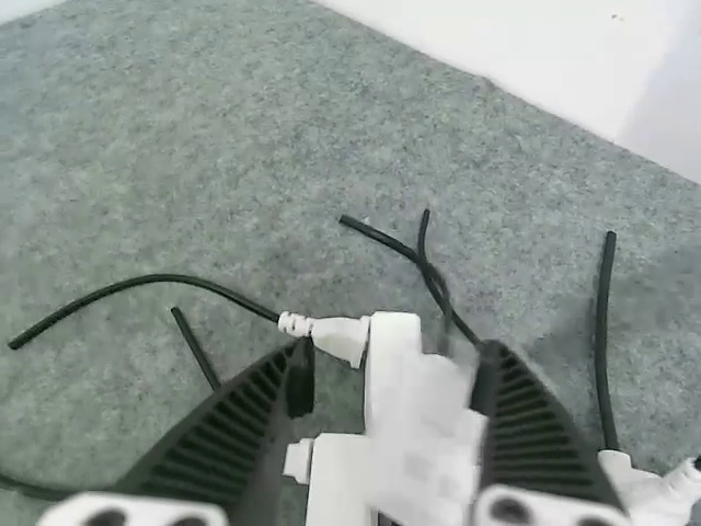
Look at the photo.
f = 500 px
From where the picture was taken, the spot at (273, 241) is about 261 millimetres away.
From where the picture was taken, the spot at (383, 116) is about 330 millimetres away.
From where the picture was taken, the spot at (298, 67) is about 361 millimetres away.
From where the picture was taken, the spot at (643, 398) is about 210 millimetres away.
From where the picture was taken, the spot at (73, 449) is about 196 millimetres away.
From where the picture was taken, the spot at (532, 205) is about 279 millimetres away.
